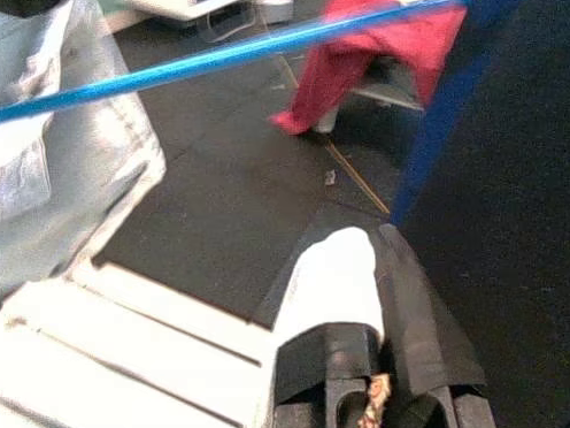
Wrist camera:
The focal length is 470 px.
the spot at pixel (x=69, y=296) farther than the spot at pixel (x=403, y=399) by	86.4 cm
sensor-to-spot at pixel (x=362, y=325) distance	7.1 cm
line length the spot at pixel (x=403, y=399) to the spot at pixel (x=69, y=296)	97.4 cm
depth to the spot at pixel (x=186, y=287)	95.1 cm
camera depth of the spot at pixel (x=179, y=276)	96.6 cm
depth of the spot at pixel (x=147, y=367)	83.7 cm
